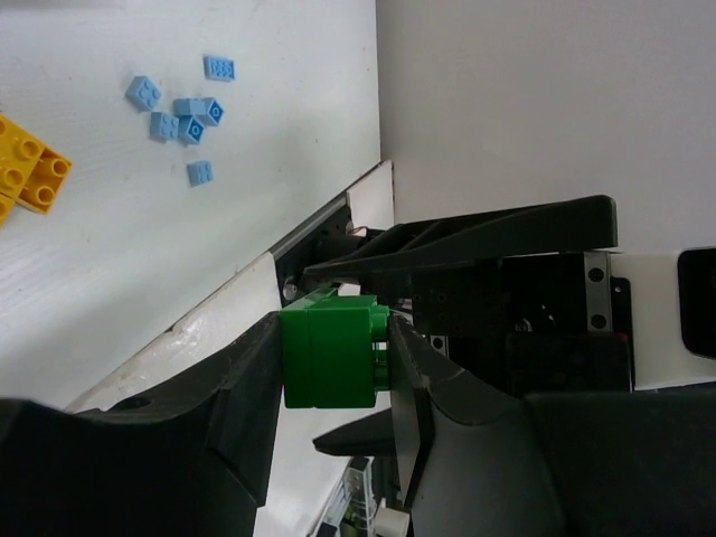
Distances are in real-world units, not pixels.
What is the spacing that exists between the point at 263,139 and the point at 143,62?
0.146m

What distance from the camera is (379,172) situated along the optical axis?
730mm

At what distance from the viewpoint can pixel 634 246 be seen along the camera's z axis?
691 millimetres

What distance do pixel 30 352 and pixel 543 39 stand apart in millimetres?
691

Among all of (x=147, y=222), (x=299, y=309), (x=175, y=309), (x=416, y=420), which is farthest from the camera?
(x=175, y=309)

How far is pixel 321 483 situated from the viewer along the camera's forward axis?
2.290 ft

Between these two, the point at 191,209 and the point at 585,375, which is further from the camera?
the point at 191,209

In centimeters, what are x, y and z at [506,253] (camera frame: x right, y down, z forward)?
(6.0, -0.9, 18.0)

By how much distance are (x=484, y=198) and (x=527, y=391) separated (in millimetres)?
594

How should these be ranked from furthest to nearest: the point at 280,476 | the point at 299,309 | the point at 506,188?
the point at 506,188
the point at 280,476
the point at 299,309

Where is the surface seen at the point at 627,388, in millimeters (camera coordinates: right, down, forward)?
(109, 46, 176)

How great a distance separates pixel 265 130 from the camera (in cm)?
42.9

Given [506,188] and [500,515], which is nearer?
[500,515]

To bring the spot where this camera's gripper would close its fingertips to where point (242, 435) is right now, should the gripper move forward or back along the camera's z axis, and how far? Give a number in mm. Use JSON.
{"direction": "back", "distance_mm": 64}

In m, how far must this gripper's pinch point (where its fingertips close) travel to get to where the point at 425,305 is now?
0.093

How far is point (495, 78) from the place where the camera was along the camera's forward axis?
0.658 meters

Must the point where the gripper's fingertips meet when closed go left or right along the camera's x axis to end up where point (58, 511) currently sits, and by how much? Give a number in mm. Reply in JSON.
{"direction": "left", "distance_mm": 21}

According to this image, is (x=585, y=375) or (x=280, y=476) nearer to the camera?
(x=585, y=375)

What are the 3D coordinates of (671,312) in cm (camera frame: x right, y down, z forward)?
(12.6, 1.5, 17.5)

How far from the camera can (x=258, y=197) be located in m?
0.435

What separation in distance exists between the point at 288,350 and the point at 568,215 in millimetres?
122

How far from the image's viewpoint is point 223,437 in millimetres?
73

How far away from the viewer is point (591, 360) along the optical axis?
0.185 metres

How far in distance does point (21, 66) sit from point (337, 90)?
0.387 meters

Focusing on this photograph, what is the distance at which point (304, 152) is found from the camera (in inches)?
19.89

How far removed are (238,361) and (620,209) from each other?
2.403 feet

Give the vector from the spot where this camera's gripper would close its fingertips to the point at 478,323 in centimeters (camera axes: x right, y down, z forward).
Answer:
(6.4, 0.8, 6.7)
